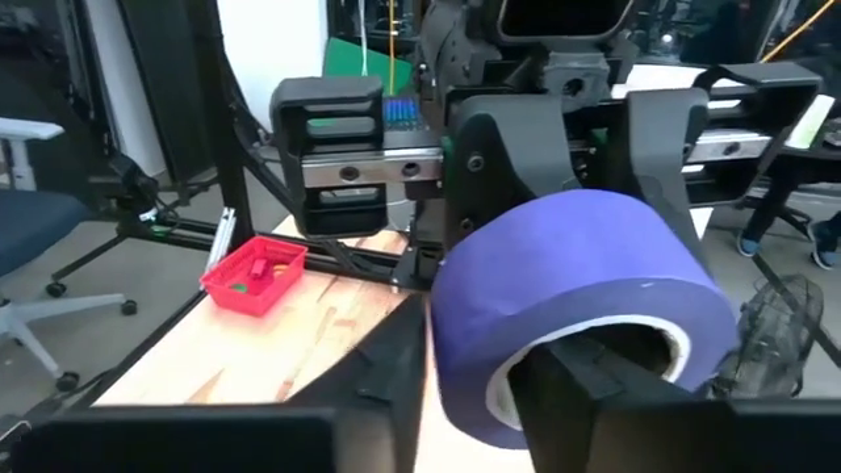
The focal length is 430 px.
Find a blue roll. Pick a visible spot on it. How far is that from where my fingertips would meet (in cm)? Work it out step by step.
Where the fingertips would meet: at (469, 308), depth: about 10.9 cm
Blue roll: at (580, 264), depth: about 7.8 cm
Forward = object depth - fingertip depth = 7.8 - 10.9 = -3.1 cm
Right of the fingertips: about 1.7 cm
Down from the fingertips: about -1.3 cm
Total distance = sqrt(forward^2 + right^2 + down^2) = sqrt((-3.1)^2 + 1.7^2 + (-1.3)^2) = 3.8 cm
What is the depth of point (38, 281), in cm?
198.0
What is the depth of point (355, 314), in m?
0.72
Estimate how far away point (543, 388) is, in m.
0.08
